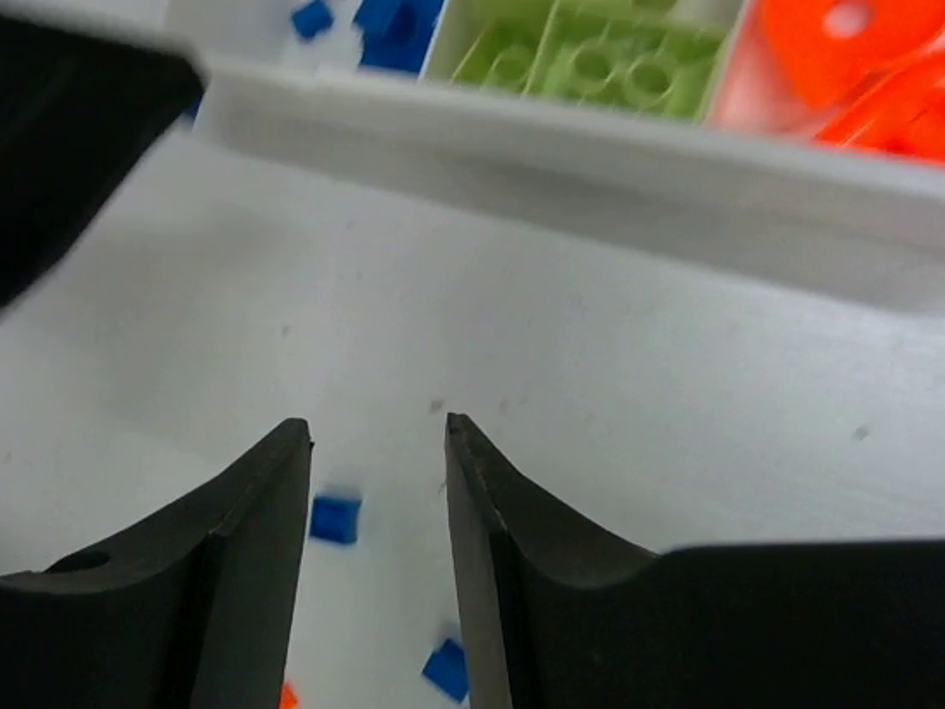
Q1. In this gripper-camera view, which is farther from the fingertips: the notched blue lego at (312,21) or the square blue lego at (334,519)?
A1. notched blue lego

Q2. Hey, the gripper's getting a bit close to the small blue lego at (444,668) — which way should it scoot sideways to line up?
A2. right

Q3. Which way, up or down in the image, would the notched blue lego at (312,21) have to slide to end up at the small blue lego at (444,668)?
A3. down

